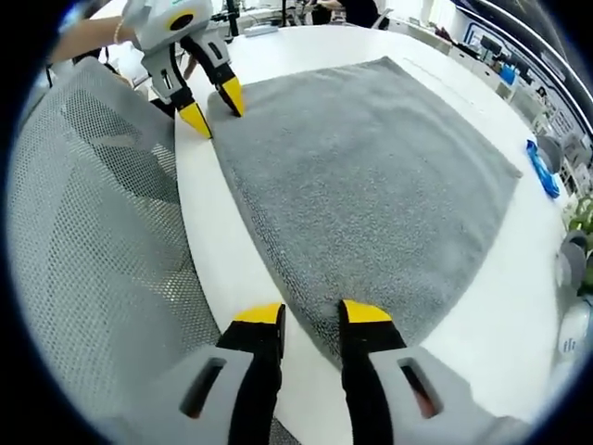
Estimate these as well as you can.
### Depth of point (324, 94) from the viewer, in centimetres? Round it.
23 centimetres.

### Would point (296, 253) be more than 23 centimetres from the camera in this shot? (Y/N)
N.

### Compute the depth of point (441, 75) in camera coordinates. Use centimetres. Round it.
34 centimetres.

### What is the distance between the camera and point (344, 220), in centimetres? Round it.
15 centimetres.

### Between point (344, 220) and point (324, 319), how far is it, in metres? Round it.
0.07 metres.

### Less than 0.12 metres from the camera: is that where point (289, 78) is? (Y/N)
N.

